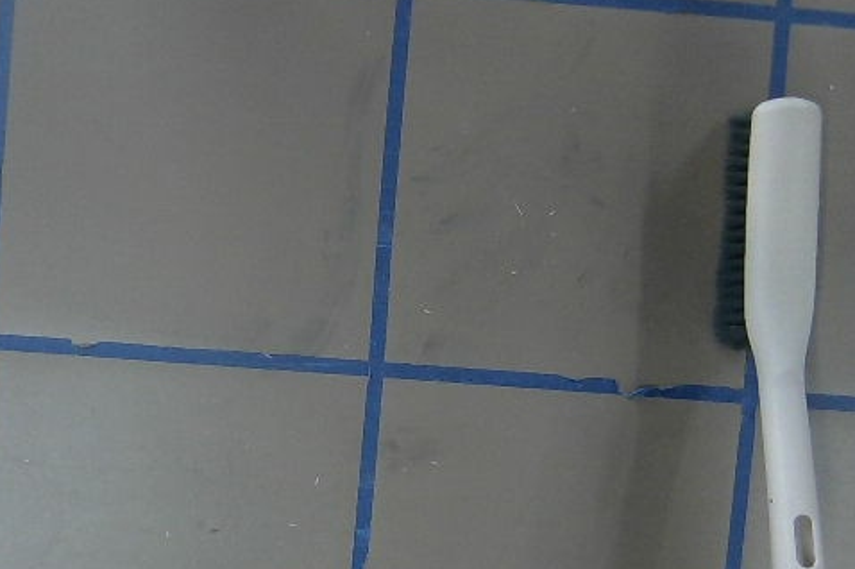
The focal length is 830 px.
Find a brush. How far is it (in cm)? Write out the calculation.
Position in the image: (784, 324)
Opposite edges: (767, 101), (771, 566)
Size in pixels = sqrt((771 - 767)^2 + (566 - 101)^2) = 465 px
Real size: about 28.6 cm
Depth = focal length * real size / size in pixels = 830 * 28.6 / 465 = 51.0 cm
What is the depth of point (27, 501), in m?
0.518
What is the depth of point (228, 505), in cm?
52.0
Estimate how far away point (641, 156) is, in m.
0.512
